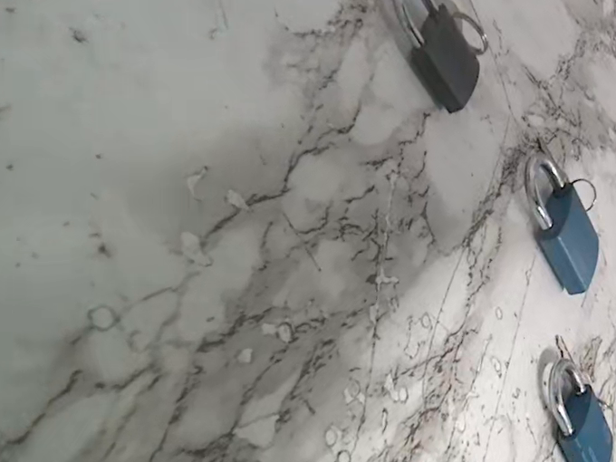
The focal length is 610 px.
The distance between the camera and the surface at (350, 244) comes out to 0.204 meters.
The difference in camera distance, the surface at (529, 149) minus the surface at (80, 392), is 0.166 meters.
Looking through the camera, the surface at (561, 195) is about 0.307 meters away.
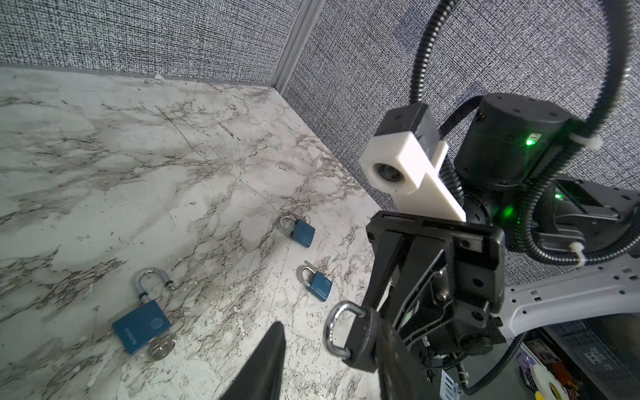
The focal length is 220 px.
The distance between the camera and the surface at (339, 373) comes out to 0.327 meters.
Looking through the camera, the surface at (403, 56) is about 0.590 meters away.
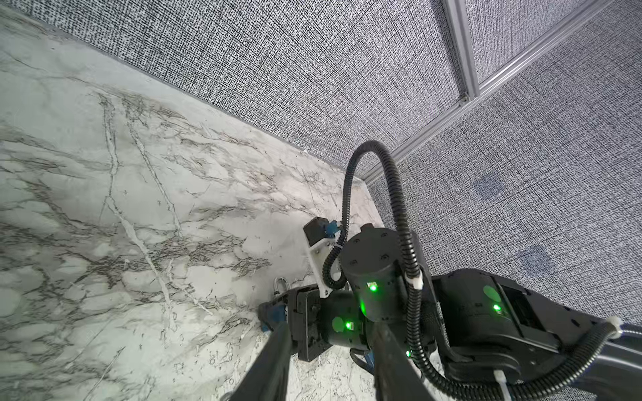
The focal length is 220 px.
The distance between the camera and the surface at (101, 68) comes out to 0.324 meters.
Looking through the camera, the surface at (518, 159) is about 0.687 meters away.
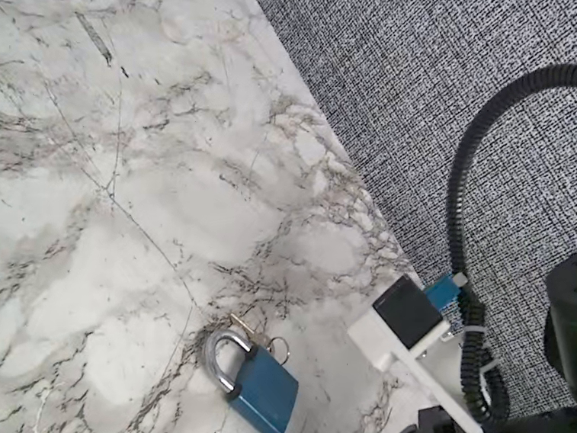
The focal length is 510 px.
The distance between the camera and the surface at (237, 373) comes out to 0.324 meters.
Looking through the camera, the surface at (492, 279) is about 0.618 meters away.
